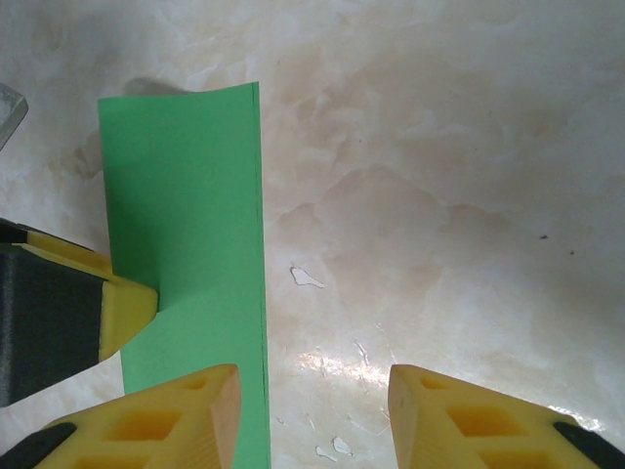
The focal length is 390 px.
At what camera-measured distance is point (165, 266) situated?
20.3 cm

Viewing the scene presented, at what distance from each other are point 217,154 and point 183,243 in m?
0.050

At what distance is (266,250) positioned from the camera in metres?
0.169

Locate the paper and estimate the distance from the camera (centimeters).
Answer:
[186, 215], 19.1 centimeters

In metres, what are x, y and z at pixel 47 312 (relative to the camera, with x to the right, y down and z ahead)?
(-0.103, 0.028, 0.147)

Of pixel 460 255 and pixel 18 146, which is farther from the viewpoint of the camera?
pixel 18 146

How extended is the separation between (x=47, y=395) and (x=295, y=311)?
0.877 feet

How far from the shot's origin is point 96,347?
0.524 ft

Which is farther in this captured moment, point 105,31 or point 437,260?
point 105,31

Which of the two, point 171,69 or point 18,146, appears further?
point 18,146

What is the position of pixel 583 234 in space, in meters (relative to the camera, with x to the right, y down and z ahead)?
(0.077, -0.001, 0.108)

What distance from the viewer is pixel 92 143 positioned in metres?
0.230

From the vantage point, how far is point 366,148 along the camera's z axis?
0.139 metres

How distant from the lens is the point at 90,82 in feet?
0.736

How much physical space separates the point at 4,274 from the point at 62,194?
0.445 ft

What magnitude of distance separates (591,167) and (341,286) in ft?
0.292

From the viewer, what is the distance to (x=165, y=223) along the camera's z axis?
0.199m

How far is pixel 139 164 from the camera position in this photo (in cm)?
20.5
